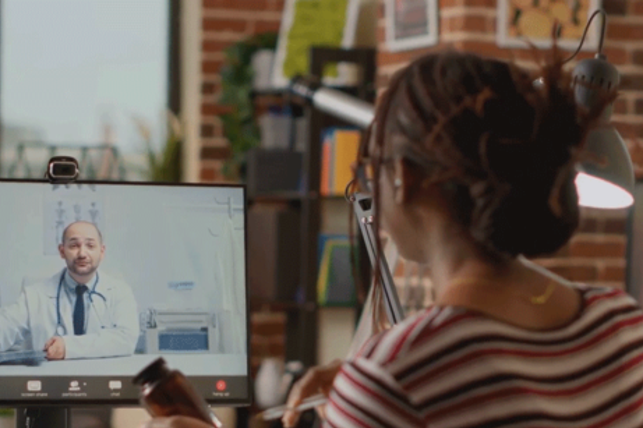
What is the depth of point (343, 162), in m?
4.352
